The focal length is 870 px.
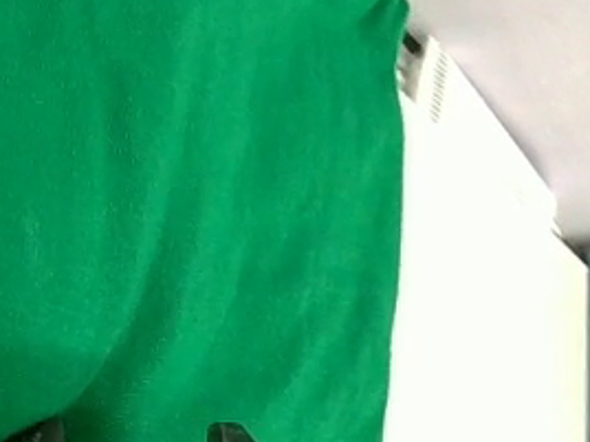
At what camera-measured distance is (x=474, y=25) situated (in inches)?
16.01

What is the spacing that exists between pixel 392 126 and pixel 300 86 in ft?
0.165

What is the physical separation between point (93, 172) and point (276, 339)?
7.6cm

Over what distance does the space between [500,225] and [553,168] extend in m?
0.173

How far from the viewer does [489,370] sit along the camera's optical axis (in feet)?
1.523

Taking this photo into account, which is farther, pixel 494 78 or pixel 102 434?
pixel 494 78

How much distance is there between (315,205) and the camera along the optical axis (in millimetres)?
234

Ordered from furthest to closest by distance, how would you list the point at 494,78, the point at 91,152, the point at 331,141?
the point at 494,78 → the point at 331,141 → the point at 91,152

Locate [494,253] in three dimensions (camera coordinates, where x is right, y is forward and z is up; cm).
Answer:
(10.2, 47.3, -1.9)

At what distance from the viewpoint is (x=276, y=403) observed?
0.213 m

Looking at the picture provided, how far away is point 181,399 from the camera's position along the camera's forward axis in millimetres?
176

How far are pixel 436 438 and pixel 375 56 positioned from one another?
187mm

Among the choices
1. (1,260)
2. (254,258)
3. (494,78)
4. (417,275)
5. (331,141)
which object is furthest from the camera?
(494,78)

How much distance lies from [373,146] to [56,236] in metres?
0.133

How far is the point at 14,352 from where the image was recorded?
0.136m

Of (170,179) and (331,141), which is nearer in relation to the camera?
(170,179)

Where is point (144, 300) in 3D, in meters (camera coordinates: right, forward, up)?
(-0.029, 0.166, -0.015)

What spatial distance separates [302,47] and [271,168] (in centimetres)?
3.4

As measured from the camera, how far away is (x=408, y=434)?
1.130 feet

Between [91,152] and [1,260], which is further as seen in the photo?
[91,152]

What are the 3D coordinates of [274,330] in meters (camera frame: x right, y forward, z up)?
(-0.005, 0.212, -0.027)

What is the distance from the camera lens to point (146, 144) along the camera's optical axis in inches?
6.57

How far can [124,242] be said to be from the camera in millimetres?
160
